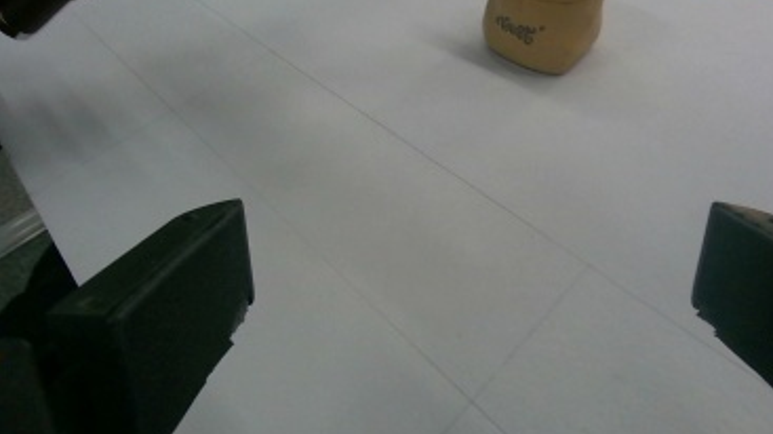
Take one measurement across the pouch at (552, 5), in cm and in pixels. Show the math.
Real span ≈ 7.6 cm
Edges: (486, 0), (600, 9)
Apparent span = √((600 - 486)² + (9 - 0)²) = 114 px
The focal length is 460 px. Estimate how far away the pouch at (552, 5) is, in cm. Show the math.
Depth = focal length · real span / apparent span = 460 · 7.6 / 114 = 30.7 cm
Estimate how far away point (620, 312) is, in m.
0.22
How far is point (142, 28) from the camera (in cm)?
42.5
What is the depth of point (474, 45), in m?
0.36
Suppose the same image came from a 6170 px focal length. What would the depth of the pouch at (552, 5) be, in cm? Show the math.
Depth = focal length · real span / apparent span = 6170 · 7.6 / 114 = 411.3 cm
